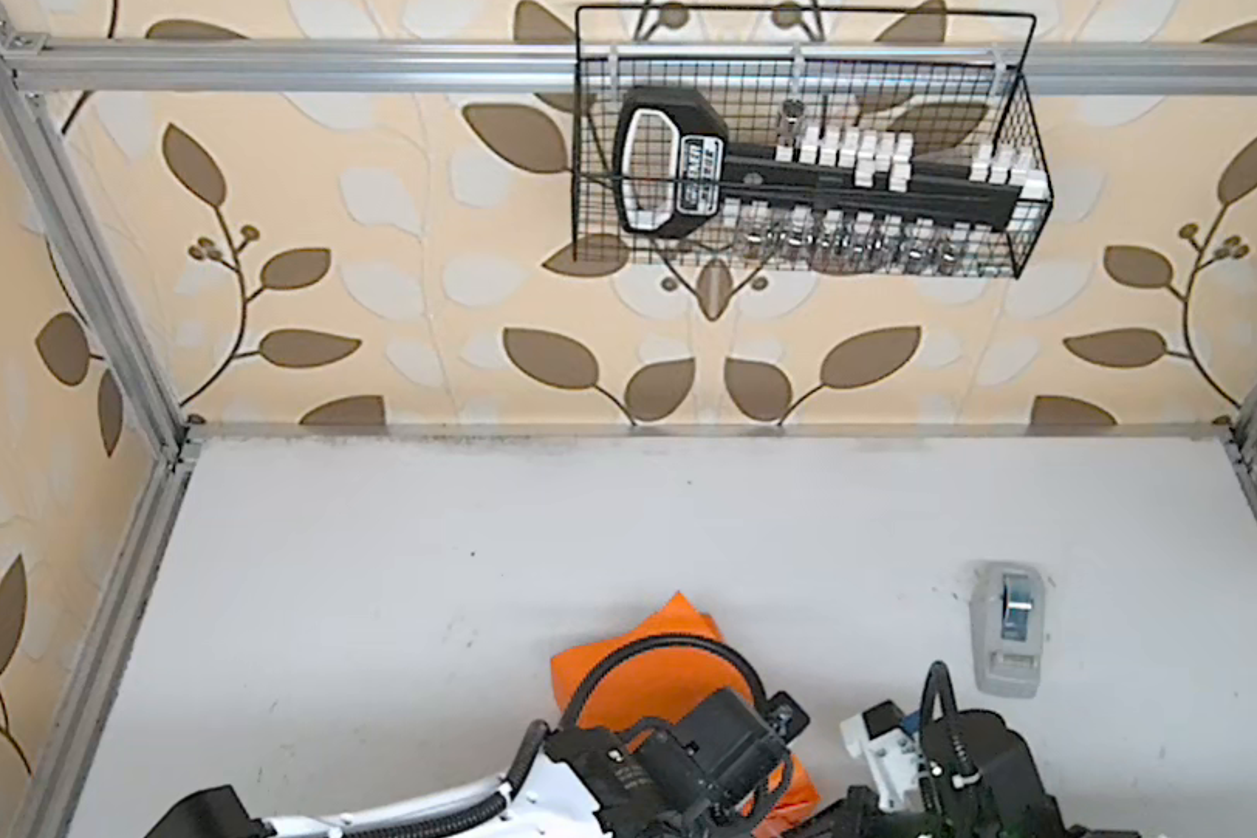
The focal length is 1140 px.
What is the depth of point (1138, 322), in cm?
114.9
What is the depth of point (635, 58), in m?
0.923
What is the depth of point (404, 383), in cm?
121.2
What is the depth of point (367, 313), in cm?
114.5
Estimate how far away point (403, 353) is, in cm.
117.9
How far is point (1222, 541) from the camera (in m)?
1.145
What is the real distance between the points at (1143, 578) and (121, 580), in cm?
102.3
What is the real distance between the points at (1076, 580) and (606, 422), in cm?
51.5
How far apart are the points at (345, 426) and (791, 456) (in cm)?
48.9
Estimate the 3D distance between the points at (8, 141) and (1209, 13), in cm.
99.6
